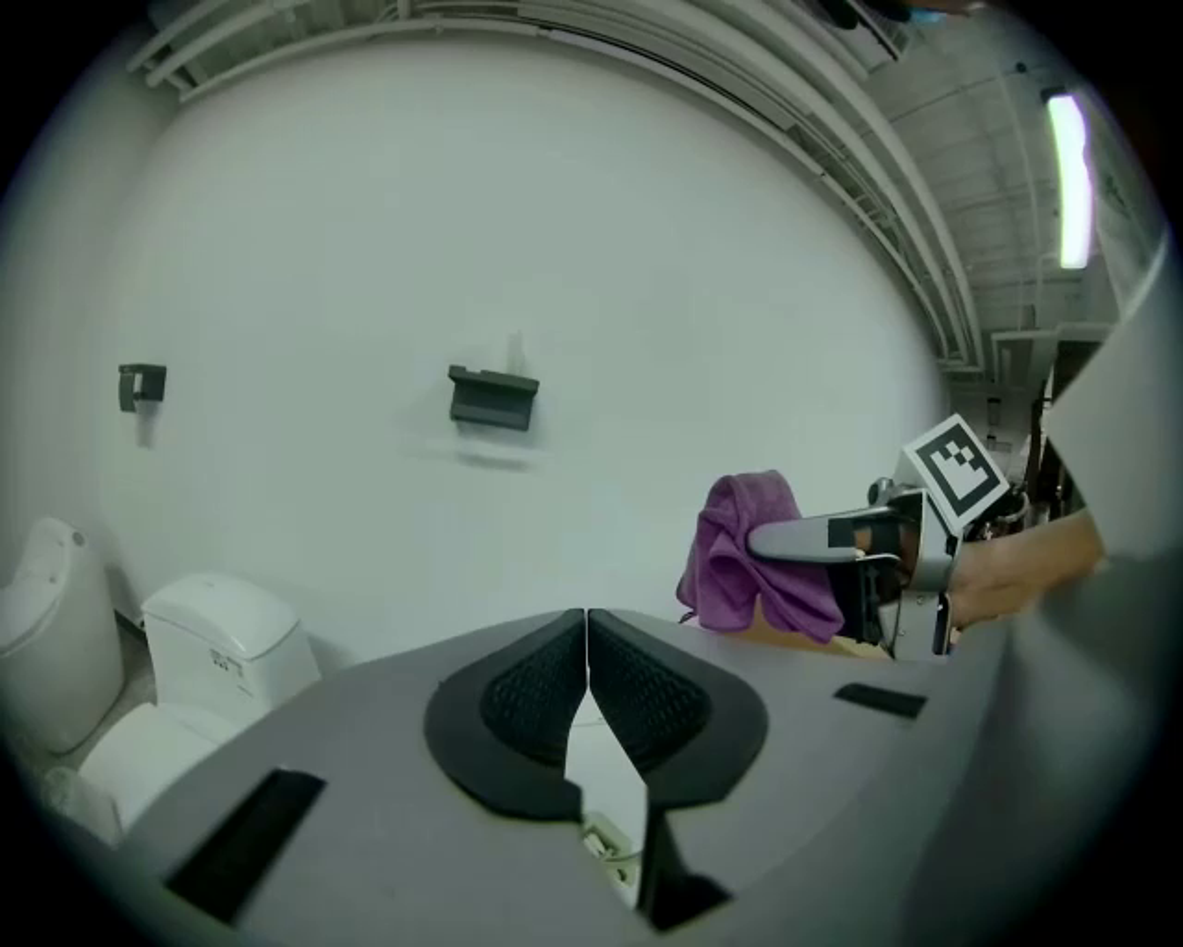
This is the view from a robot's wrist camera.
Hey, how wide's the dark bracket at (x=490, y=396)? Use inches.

About 3.8 in

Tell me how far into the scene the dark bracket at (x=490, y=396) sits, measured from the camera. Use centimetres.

About 49.5 cm

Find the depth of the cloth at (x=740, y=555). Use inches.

About 7.3 in

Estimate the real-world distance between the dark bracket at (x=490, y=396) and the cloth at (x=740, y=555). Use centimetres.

About 47.2 cm

